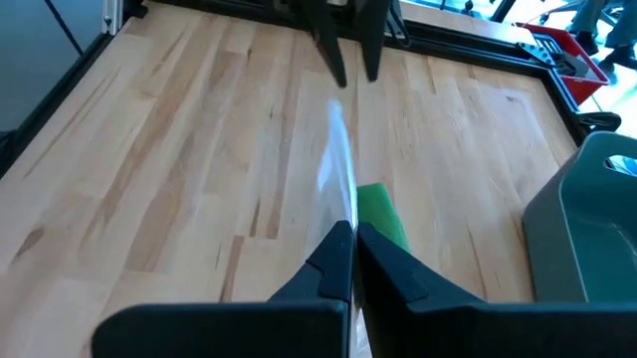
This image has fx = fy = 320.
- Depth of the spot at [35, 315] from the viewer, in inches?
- About 9.9 in
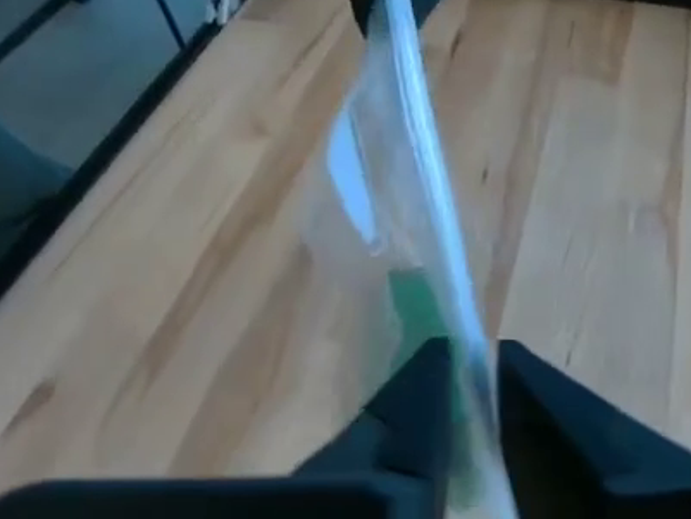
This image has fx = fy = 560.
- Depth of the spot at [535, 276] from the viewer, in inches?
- About 11.6 in
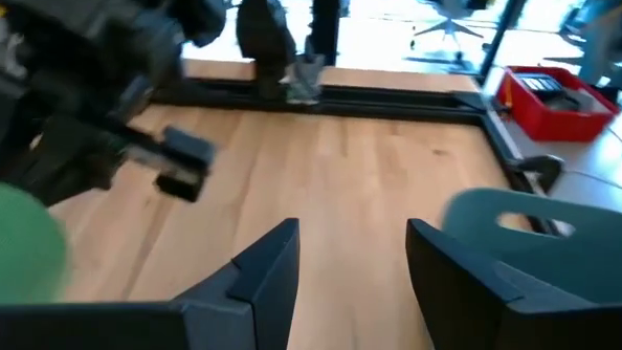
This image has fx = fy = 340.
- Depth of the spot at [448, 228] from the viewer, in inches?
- About 11.1 in
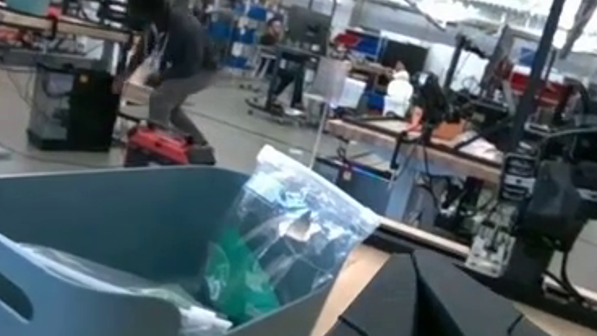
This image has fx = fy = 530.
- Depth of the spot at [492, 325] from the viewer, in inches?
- About 2.7 in
